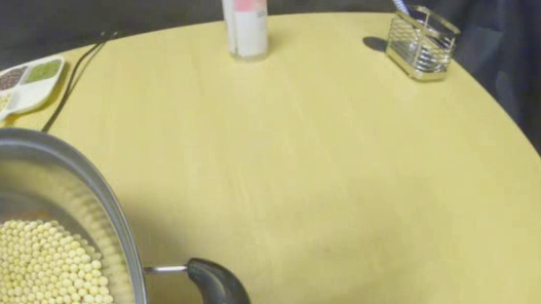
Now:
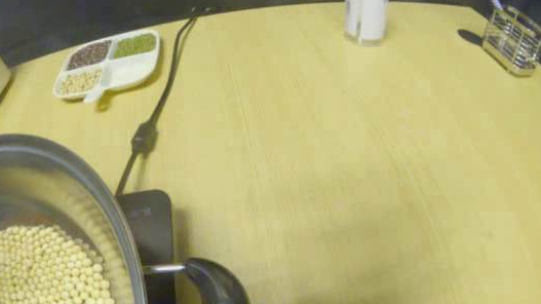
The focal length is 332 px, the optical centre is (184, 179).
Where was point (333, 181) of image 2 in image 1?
[163, 191]
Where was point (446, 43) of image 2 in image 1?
[343, 53]
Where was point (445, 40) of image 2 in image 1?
[344, 49]
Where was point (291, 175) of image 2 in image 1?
[129, 186]
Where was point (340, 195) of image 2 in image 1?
[166, 204]
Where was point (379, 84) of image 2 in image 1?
[243, 99]
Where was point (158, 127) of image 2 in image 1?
hidden
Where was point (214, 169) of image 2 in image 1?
hidden
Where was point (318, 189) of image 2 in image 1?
[148, 198]
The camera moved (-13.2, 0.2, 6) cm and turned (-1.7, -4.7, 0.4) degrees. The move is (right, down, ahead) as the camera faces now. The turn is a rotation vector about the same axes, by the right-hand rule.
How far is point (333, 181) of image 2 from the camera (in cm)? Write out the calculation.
In image 1: (163, 191)
Lens distortion: too large to triangulate
Estimated depth: about 28.9 cm
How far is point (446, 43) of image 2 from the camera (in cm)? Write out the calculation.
In image 1: (343, 53)
Lens distortion: too large to triangulate
Estimated depth: about 36.7 cm
